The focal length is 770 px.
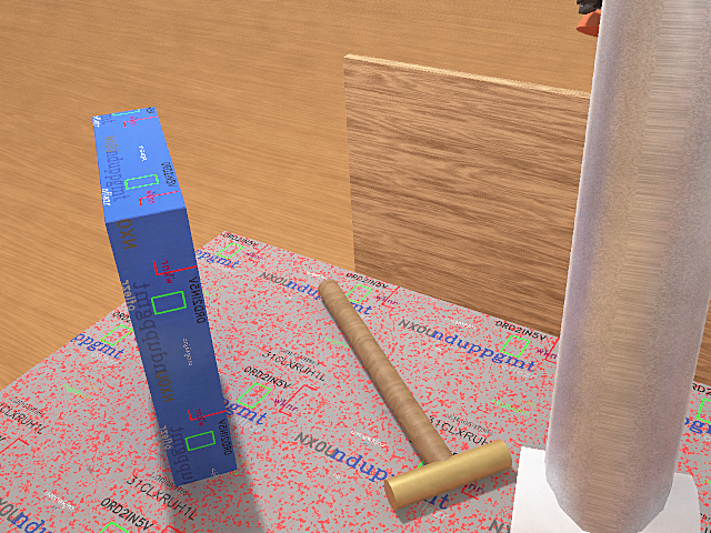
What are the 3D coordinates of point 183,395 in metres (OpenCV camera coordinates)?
(-0.140, 0.106, 0.628)

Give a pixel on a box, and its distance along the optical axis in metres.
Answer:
[163, 291], 0.570 metres

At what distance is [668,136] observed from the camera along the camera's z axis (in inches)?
13.91

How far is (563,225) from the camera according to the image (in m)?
1.13

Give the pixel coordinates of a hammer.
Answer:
(412, 419)

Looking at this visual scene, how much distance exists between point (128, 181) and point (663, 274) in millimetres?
384

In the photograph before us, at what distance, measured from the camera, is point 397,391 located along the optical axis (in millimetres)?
731

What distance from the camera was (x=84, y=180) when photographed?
2.70m

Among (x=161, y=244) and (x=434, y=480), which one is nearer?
(x=161, y=244)

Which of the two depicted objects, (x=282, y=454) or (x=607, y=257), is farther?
(x=282, y=454)

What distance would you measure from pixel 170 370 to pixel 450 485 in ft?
0.83

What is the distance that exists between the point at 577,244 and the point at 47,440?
555 millimetres

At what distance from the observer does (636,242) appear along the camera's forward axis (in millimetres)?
376

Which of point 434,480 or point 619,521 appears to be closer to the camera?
point 619,521

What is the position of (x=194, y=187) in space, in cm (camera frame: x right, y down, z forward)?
(-54.8, -27.1, 262.0)

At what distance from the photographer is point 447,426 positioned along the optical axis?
2.376 ft

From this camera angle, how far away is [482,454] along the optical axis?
0.66m

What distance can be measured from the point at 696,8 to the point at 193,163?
2559 millimetres

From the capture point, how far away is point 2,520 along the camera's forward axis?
2.161ft
